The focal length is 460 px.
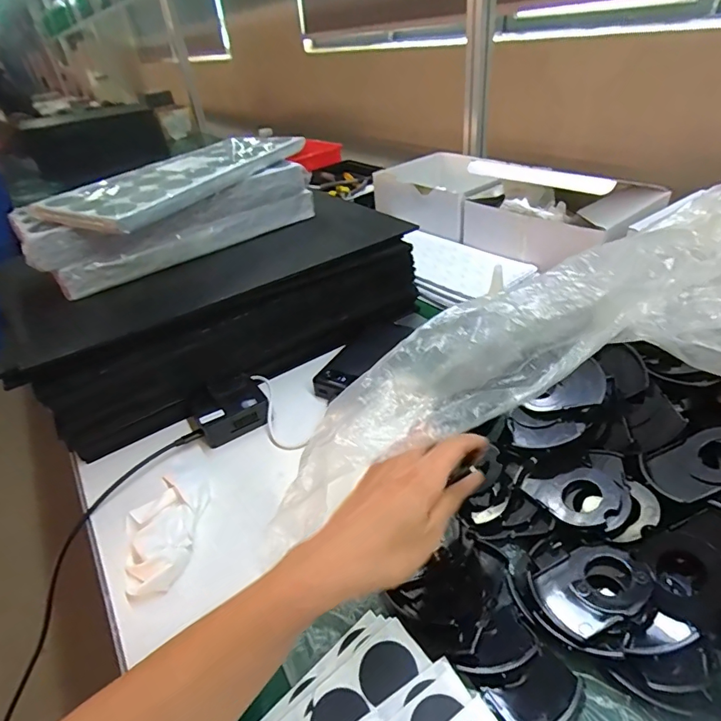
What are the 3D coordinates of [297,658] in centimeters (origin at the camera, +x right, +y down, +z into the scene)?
(-4.5, 21.5, 33.1)

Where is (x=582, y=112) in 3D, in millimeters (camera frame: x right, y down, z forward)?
(783, -875, 1617)

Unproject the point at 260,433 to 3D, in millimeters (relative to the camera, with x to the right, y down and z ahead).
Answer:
(-115, 84, 524)

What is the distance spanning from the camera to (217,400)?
53.4cm

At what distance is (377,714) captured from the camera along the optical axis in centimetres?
29.7

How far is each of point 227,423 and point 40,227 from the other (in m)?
0.311

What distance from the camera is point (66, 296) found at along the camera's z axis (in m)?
0.541

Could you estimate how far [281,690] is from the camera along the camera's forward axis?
31.5 cm

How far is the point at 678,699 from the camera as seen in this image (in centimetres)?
28.4

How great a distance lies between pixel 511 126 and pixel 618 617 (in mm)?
1841

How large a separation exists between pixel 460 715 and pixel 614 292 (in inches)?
12.07

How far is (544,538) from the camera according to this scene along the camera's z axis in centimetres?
36.9

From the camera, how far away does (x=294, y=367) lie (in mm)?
620

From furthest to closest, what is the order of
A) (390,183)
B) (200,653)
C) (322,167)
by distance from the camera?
(322,167) → (390,183) → (200,653)

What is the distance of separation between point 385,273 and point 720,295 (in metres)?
0.370

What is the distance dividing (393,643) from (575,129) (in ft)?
6.054

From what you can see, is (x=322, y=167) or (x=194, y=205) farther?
(x=322, y=167)

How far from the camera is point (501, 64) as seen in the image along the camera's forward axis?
165.7 centimetres

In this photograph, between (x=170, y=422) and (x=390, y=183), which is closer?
(x=170, y=422)

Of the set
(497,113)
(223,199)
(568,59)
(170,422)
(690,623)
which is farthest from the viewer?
(497,113)

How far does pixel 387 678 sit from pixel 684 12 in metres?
1.797

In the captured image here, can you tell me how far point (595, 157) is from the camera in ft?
5.444

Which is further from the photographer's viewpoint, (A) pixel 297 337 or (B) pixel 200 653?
(A) pixel 297 337
